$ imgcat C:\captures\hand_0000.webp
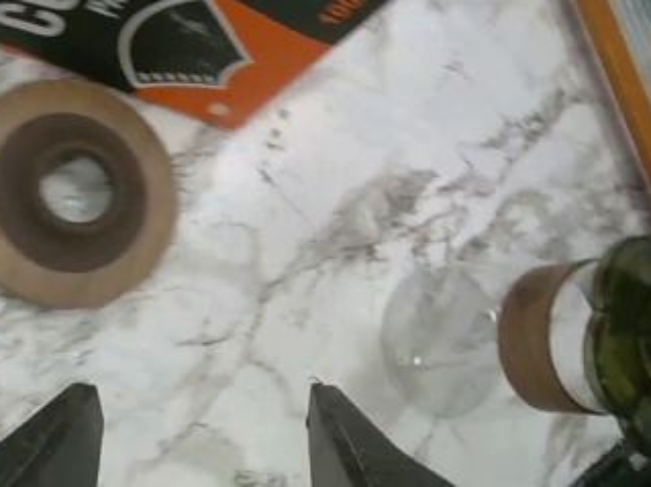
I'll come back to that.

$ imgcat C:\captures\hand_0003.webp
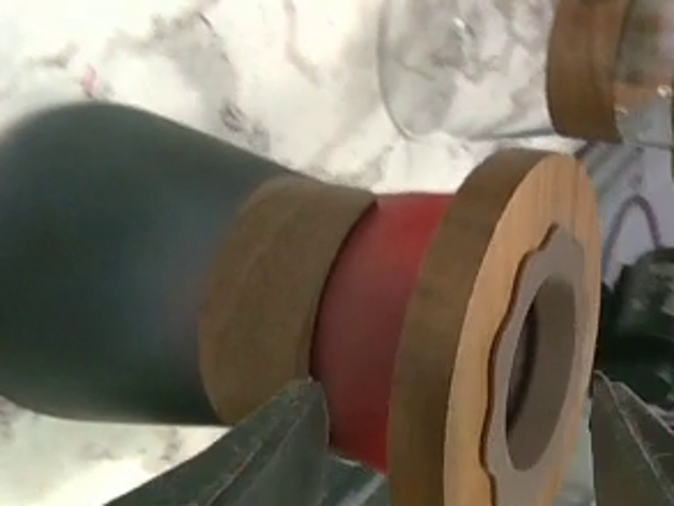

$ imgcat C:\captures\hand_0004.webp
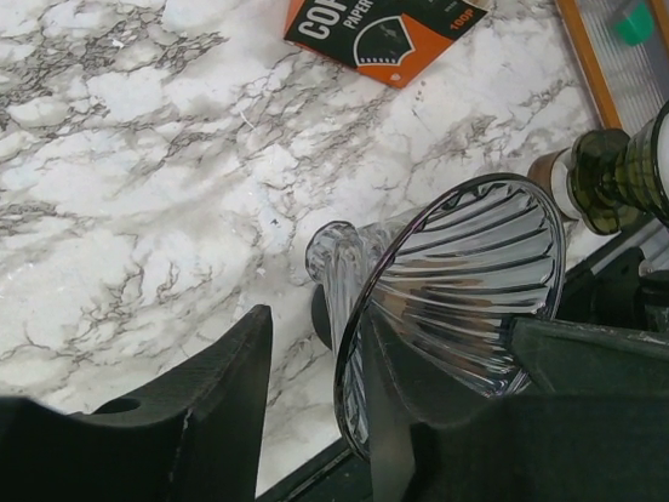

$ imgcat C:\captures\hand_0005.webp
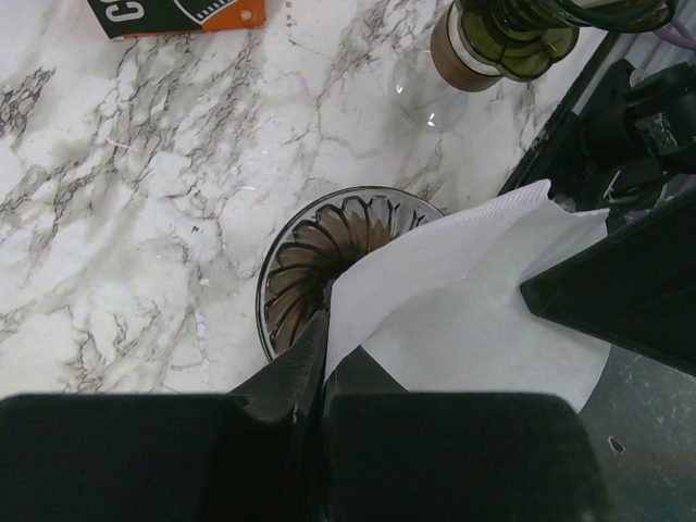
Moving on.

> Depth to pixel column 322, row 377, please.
Pixel column 322, row 377 appears at a camera distance of 9.2cm.
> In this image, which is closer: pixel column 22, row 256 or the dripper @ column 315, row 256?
When pixel column 22, row 256 and the dripper @ column 315, row 256 are compared by distance to the camera, the closer is the dripper @ column 315, row 256.
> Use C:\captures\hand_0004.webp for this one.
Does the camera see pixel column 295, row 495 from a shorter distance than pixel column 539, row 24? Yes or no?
yes
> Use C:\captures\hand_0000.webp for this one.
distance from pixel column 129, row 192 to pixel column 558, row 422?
Pixel column 129, row 192 and pixel column 558, row 422 sit about 30.0cm from each other.
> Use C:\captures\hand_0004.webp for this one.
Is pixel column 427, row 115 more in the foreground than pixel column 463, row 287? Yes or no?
no
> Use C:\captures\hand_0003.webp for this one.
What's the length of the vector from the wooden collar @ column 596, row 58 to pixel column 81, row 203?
The actual distance between the wooden collar @ column 596, row 58 and pixel column 81, row 203 is close to 21.7cm.
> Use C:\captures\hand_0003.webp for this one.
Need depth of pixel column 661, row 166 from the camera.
The range from the camera to pixel column 661, row 166 is 79.7cm.
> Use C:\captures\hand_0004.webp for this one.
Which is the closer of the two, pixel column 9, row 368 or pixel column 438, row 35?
Between pixel column 9, row 368 and pixel column 438, row 35, the one that comes first in depth is pixel column 9, row 368.
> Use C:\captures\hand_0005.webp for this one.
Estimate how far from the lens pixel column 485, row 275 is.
From the lens, pixel column 485, row 275 is about 15.4cm away.
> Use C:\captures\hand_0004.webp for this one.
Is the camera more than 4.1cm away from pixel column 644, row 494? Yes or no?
no
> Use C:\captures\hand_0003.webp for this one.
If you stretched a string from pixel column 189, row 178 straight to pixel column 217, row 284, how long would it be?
As the crow flies, pixel column 189, row 178 to pixel column 217, row 284 is 3.5cm.
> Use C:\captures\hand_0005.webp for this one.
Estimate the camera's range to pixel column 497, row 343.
Pixel column 497, row 343 has a depth from the camera of 15.8cm.
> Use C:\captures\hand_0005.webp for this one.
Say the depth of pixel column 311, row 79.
The estimated depth of pixel column 311, row 79 from the camera is 39.7cm.
